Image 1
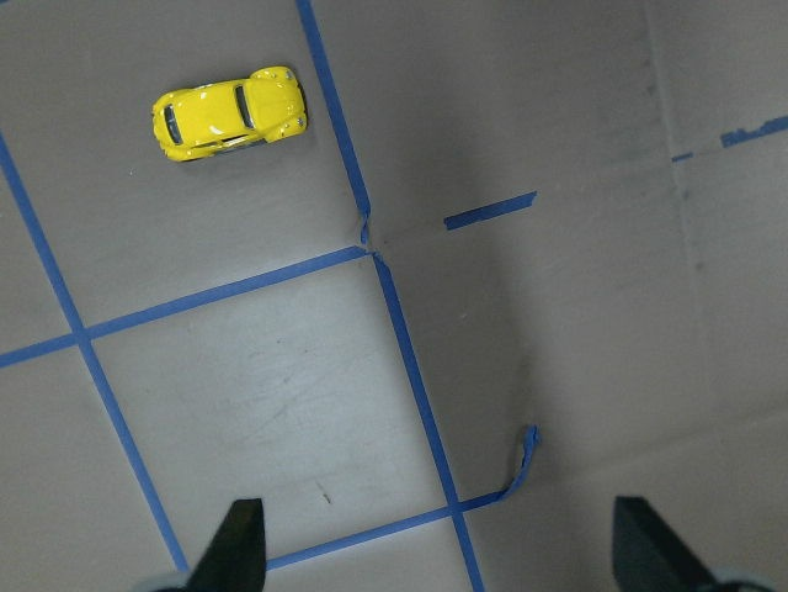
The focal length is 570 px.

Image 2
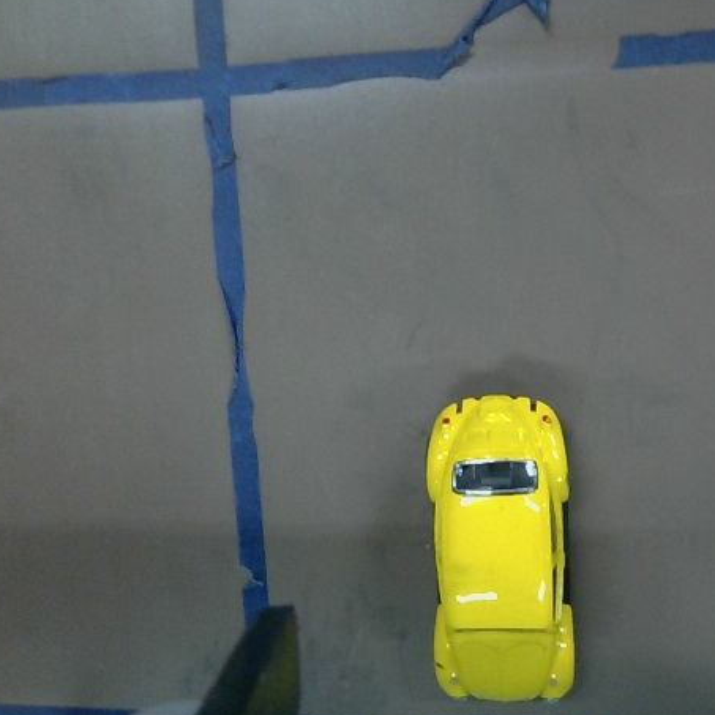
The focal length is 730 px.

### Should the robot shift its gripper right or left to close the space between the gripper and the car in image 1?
Left.

